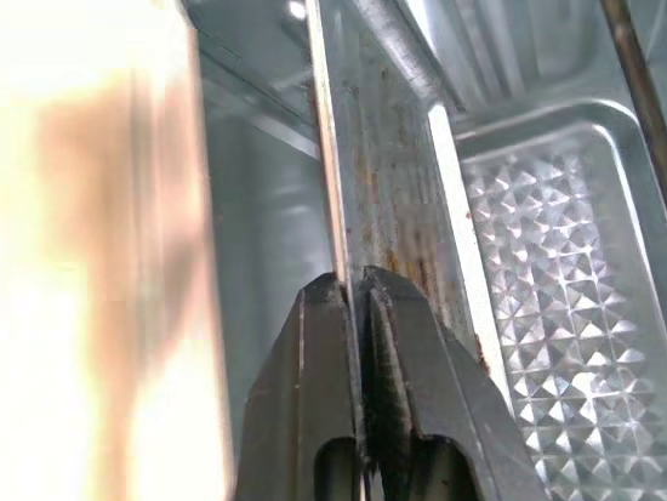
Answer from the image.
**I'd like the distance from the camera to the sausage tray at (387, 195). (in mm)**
129 mm

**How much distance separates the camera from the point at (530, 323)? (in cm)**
31.7 cm

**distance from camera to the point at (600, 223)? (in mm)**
317 mm

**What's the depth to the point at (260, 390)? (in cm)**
6.6 cm

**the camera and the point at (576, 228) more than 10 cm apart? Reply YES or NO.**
YES

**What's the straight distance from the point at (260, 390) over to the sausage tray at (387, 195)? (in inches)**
3.0 in

